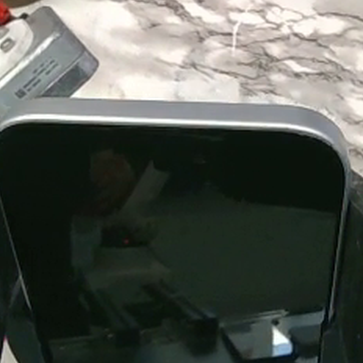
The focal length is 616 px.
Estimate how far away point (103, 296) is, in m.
0.134
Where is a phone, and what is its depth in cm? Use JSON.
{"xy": [167, 266], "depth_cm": 12.8}
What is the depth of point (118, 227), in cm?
12.3
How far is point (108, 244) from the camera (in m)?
0.126
